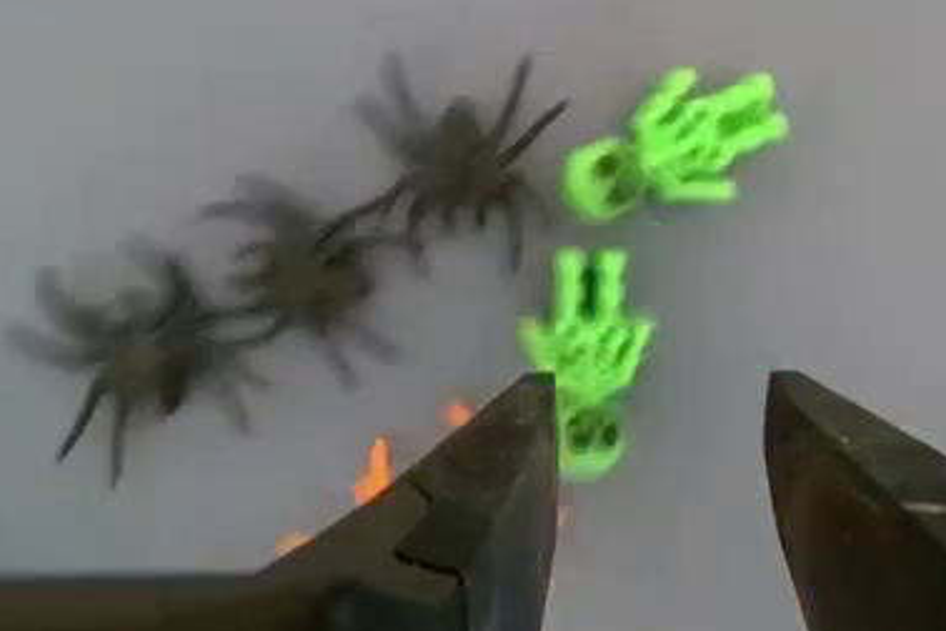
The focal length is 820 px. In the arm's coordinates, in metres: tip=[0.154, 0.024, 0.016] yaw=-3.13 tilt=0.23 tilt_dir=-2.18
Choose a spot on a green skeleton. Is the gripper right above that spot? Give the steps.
Green skeleton: pixel (594, 356)
Spot straight below the gripper: (645, 371)
Offset right in the image ≈ -0.008 m
Offset up in the image ≈ 0.003 m
Image right, in the arm's axes = (cos(yaw), sin(yaw)) = (cos(-3.13), sin(-3.13)) = (-1.000, -0.012)
Image up, in the arm's axes = (-sin(yaw), cos(yaw)) = (0.012, -1.000)
Move = offset right × image right + offset up × image up = -0.008 × (-1.000, -0.012) + 0.003 × (0.012, -1.000) = (0.008, -0.003) m
Target = tip + move = (0.154, 0.024) + (0.008, -0.003) = (0.162, 0.021) m
Length of the move = √(0.008² + (-0.003)²) = 0.009 m
Lined up (within 0.02 m)? 0.009 < 0.02, so yes
